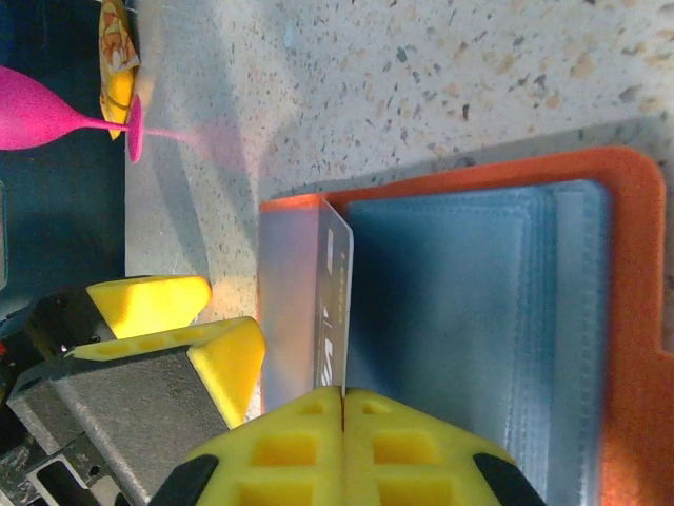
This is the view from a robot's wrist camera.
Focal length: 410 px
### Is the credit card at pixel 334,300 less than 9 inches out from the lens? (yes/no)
yes

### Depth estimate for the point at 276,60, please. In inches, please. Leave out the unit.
6.8

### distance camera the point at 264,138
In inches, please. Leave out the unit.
7.2

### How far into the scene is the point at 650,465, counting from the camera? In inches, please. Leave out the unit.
2.5

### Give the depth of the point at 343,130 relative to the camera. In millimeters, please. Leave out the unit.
133

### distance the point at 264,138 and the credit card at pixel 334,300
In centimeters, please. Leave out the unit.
10.2

